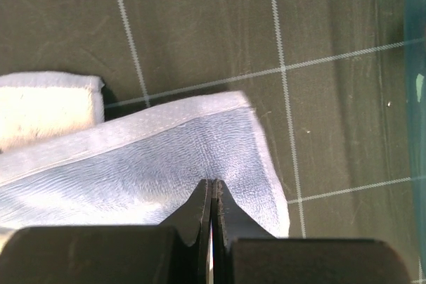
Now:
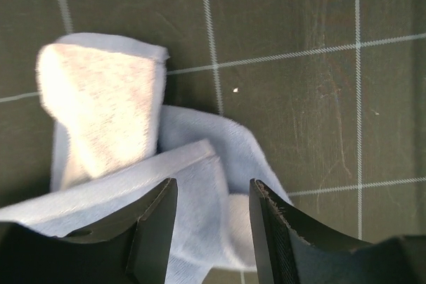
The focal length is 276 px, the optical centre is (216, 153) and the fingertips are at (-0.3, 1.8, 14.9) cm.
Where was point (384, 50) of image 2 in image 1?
[309, 72]
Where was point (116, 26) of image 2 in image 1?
[42, 65]
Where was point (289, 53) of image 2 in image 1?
[218, 80]
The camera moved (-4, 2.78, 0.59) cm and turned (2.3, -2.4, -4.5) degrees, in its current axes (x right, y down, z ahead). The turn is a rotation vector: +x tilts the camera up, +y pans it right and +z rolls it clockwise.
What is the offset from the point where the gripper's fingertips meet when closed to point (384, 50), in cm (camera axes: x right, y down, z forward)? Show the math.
Same point in image 1: (309, 72)
Lens distortion: small
Without the rotation = (309, 72) rotated by (-2.3, 2.4, 4.5) degrees = (327, 91)
Disparity in x = 327 − 384 = -57 px
Pixels from centre = 327 − 216 = 111 px
Depth = (focal length × move right − pixels from centre × move ahead) ÷ disparity = (276 × (-4) − 111 × 0.59) ÷ (-57) = (-1104 − 65.49) ÷ (-57) = -1169.49 ÷ (-57) = 20.5 cm
Right of the camera = (x − centre x) × depth ÷ focal length = (384 − 216) × 20.5 ÷ 276 = 12.5 cm
Down from the camera = (y − centre y) × depth ÷ focal length = (50 − 153) × 20.5 ÷ 276 = -7.7 cm
Offset = (right, down, depth) − fingertips = (12.5, -7.7, 20.5) − (-0.3, 1.8, 14.9) = (12.8, -9.5, 5.6) cm
Between the fingers? no
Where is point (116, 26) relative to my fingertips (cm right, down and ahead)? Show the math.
Same point in image 1: (42, 65)
Lens distortion: small
Without the rotation = (42, 65) rotated by (-2.3, 2.4, 4.5) degrees = (66, 67)
Disparity in x = 66 − 116 = -50 px
Pixels from centre = 66 − 216 = -150 px
Depth = (focal length × move right − pixels from centre × move ahead) ÷ disparity = (276 × (-4) − (-150) × 0.59) ÷ (-50) = (-1104 − (-88.5)) ÷ (-50) = -1015.5 ÷ (-50) = 20.3 cm
Right of the camera = (x − centre x) × depth ÷ focal length = (116 − 216) × 20.3 ÷ 276 = -7.4 cm
Down from the camera = (y − centre y) × depth ÷ focal length = (26 − 153) × 20.3 ÷ 276 = -9.3 cm
Offset = (right, down, depth) − fingertips = (-7.4, -9.3, 20.3) − (-0.3, 1.8, 14.9) = (-7.1, -11.1, 5.4) cm
Between the fingers? no
